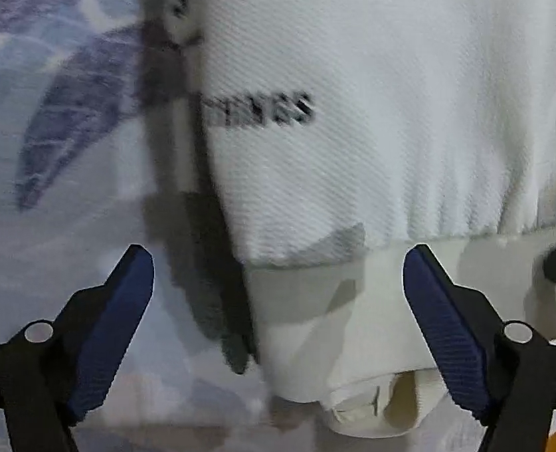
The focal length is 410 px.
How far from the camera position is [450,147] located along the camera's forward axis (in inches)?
5.70

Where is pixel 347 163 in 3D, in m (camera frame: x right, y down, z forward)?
(0.023, -0.021, 0.132)

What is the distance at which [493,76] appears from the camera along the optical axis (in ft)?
0.456

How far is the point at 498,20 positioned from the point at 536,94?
0.039 meters

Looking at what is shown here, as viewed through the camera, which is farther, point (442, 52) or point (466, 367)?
point (442, 52)

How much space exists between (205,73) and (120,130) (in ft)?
0.404

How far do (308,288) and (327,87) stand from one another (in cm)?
7.1

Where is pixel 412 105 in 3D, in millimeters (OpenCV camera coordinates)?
(48, -41, 133)

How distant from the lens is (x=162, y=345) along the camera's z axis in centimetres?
25.1

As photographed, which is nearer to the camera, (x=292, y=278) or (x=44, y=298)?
(x=292, y=278)

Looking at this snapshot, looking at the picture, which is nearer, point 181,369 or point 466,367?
point 466,367

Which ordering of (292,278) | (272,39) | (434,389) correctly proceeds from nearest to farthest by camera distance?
1. (272,39)
2. (292,278)
3. (434,389)

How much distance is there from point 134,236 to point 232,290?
7.0 centimetres

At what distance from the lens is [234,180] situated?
13.3cm

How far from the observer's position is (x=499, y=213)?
0.535ft

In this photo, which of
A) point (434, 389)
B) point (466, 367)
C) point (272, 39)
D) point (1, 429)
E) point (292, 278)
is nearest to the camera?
point (466, 367)

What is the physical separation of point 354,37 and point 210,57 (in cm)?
4.8

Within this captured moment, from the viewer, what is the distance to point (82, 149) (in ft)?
0.735

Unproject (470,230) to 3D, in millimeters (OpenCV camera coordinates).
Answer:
(83, 5, 163)

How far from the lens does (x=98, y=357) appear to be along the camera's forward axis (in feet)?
0.270

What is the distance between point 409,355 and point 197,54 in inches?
6.45

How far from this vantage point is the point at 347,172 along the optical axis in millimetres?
134

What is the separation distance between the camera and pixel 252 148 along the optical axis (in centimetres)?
12.8
